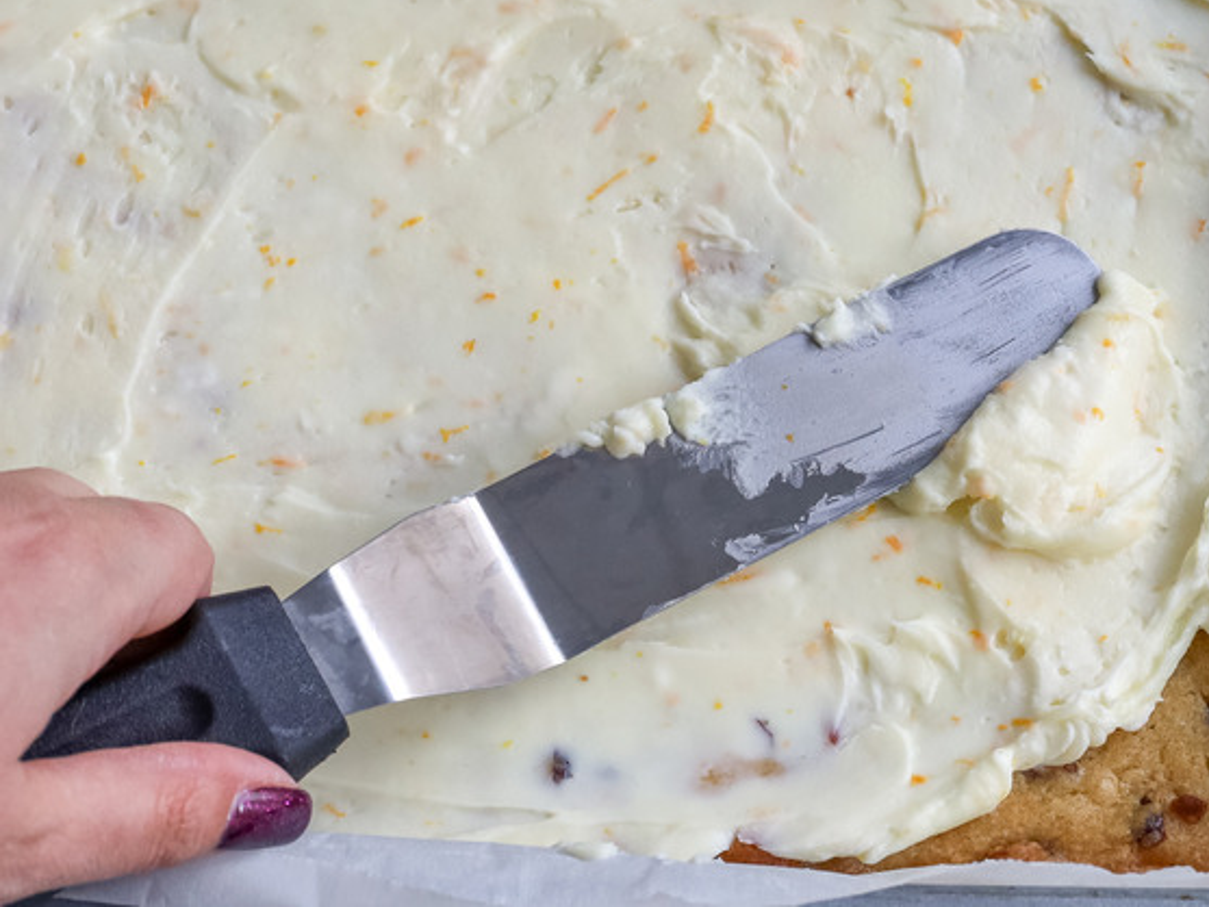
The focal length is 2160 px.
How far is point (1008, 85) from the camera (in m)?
0.469
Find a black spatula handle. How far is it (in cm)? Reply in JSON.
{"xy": [211, 691], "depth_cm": 37.7}
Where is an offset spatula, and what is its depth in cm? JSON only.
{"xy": [597, 526], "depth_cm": 41.5}
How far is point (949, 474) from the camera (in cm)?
42.9
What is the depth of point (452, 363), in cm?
44.0
